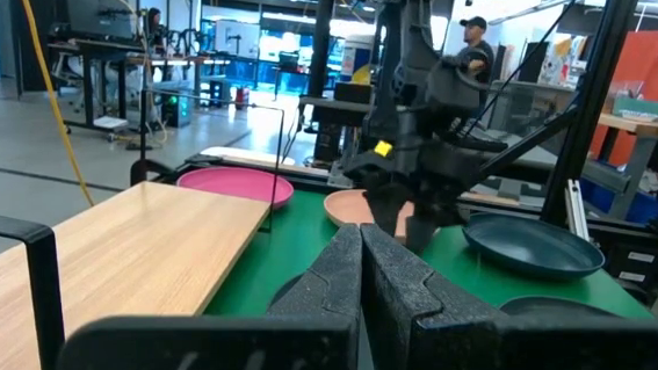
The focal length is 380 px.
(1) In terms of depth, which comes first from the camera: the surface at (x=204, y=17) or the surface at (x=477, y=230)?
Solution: the surface at (x=477, y=230)
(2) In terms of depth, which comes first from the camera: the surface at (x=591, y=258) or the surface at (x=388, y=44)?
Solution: the surface at (x=591, y=258)
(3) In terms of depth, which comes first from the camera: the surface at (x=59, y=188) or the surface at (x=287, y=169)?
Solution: the surface at (x=287, y=169)
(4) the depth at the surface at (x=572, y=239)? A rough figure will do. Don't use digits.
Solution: sixty centimetres
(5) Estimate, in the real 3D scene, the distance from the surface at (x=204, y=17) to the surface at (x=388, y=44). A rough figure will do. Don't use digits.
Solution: four hundred eighty-four centimetres
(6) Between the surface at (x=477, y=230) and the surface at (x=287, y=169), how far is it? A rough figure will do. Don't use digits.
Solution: forty centimetres
